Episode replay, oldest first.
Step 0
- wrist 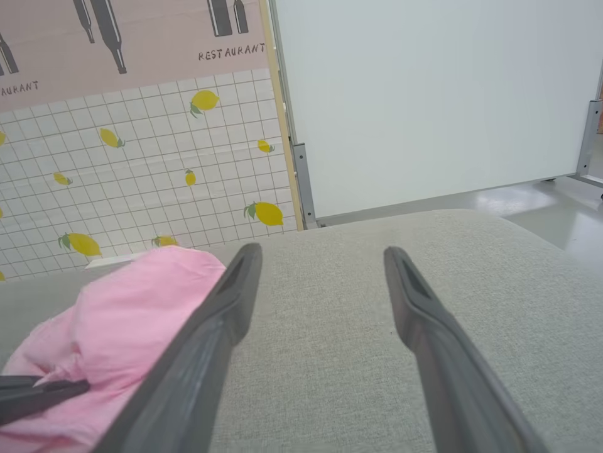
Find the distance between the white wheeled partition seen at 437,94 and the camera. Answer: 101.4 cm
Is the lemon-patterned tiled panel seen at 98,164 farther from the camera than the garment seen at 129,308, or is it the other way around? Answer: The lemon-patterned tiled panel
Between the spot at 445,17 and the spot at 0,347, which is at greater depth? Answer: The spot at 445,17
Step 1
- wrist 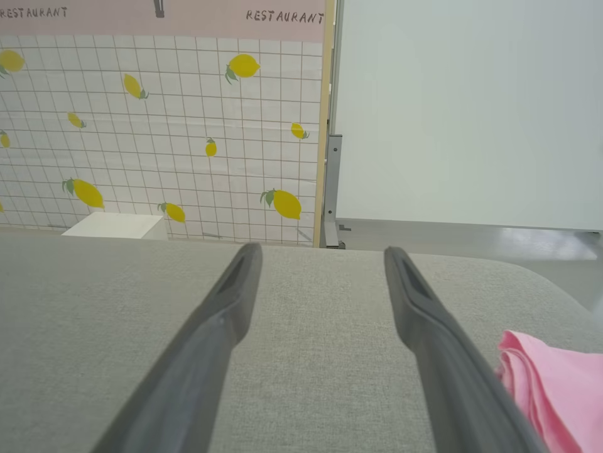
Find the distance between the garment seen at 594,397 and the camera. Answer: 17.6 cm
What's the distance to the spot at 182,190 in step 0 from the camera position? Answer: 93.1 cm
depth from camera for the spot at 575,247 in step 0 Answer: 90.1 cm
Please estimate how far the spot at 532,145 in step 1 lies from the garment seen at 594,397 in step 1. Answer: 97.0 cm
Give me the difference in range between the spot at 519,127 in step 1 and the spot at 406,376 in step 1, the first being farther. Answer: 65.3 cm
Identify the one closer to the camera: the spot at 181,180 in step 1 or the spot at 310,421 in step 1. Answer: The spot at 310,421 in step 1
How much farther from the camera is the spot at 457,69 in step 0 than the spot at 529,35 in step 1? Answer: 20.7 cm
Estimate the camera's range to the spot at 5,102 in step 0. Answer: 79.3 cm
